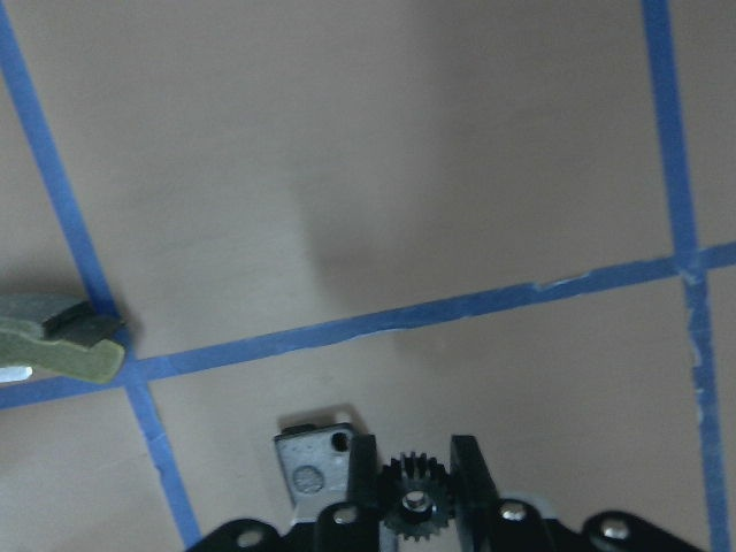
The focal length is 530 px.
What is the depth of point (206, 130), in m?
0.206
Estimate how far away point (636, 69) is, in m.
0.199
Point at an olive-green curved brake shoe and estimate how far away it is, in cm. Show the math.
Location: (52, 332)
Edges: (62, 294), (62, 374)
Size in pixels = 374 - 294 = 80 px
True size ~ 3.2 cm
Depth = focal length * true size / size in pixels = 530 * 3.2 / 80 = 21.2 cm
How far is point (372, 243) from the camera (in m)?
0.215
